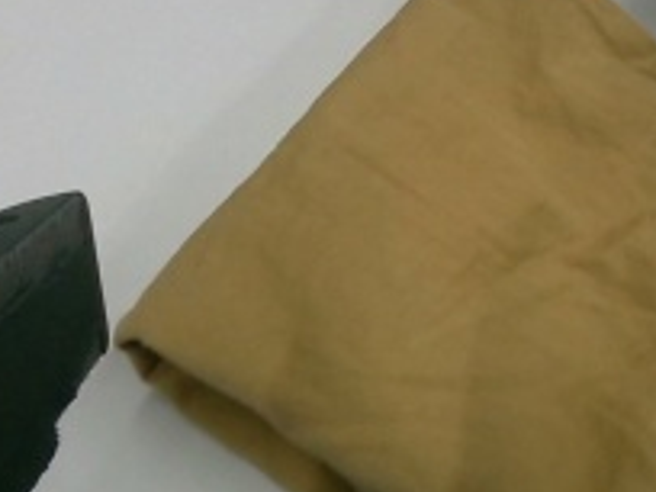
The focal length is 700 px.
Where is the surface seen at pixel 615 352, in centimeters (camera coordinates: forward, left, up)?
(17.2, -7.3, -2.7)

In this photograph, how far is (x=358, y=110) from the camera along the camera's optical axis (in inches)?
7.84

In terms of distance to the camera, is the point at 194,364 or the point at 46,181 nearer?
the point at 194,364

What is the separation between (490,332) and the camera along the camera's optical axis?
0.171 meters

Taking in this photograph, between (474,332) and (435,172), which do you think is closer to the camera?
(474,332)

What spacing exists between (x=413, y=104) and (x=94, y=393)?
11.6cm

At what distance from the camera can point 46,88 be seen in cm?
22.2

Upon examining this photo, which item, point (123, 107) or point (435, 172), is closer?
point (435, 172)

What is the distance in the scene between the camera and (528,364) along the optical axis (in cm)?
16.8

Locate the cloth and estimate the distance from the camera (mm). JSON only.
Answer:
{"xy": [467, 274], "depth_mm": 178}

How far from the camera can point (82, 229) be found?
8.6cm

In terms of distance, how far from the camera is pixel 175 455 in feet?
0.533

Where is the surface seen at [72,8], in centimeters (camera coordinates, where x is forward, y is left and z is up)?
(24.4, 8.7, 8.1)

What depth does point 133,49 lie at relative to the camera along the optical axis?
23.4cm

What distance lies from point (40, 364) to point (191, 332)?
0.082m

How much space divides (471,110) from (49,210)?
0.147m

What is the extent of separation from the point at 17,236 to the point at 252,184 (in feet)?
0.352

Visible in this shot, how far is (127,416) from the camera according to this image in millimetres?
167
